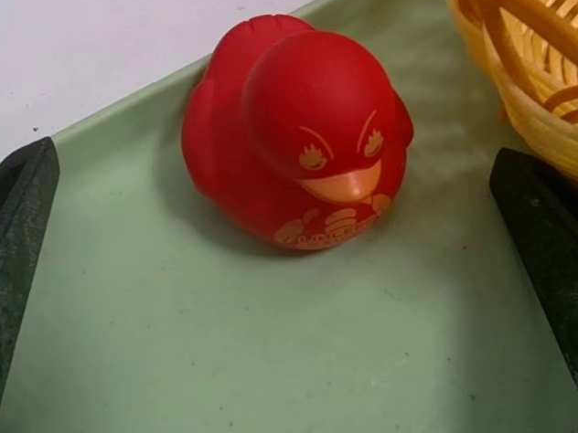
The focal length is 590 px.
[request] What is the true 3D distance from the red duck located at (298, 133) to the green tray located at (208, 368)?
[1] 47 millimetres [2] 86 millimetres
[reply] [1]
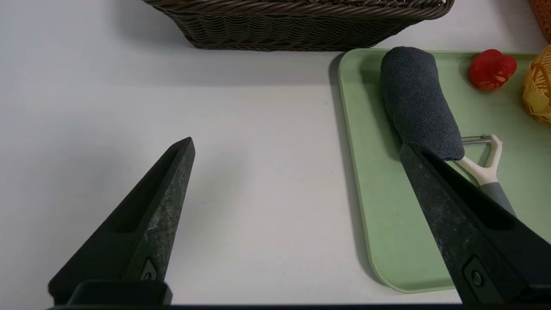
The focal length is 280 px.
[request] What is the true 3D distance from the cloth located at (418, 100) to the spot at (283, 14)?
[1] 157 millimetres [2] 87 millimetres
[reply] [1]
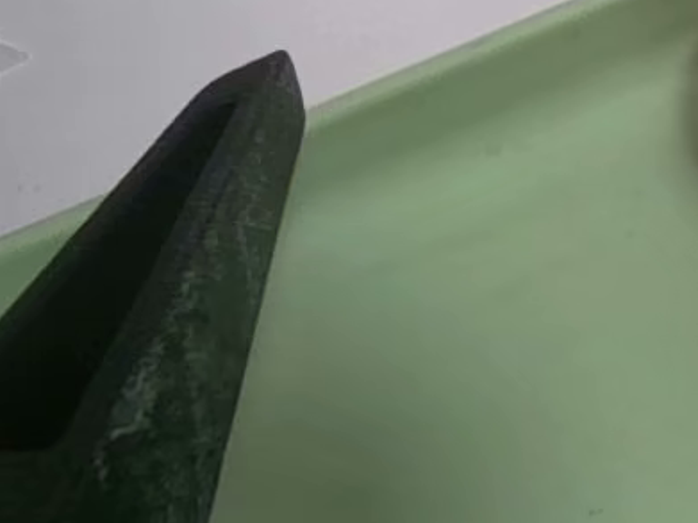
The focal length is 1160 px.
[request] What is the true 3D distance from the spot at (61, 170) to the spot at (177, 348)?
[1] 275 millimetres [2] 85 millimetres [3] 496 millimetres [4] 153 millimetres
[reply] [2]
